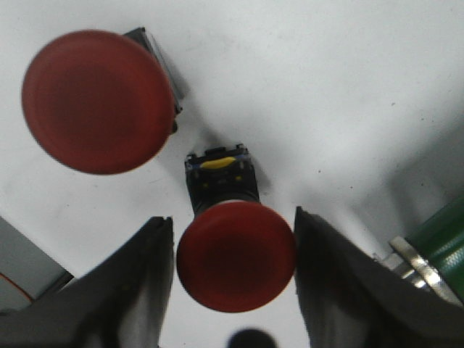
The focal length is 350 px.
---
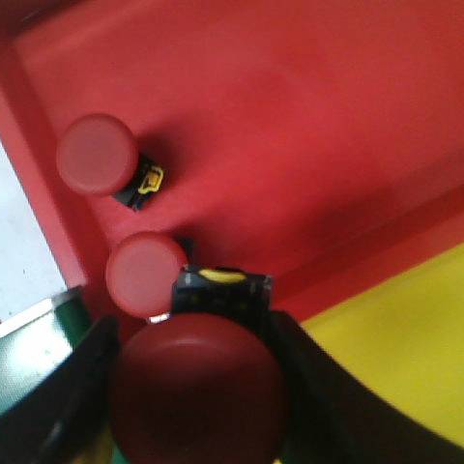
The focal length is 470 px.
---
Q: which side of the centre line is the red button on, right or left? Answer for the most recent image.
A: left
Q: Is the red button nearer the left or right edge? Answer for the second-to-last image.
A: left
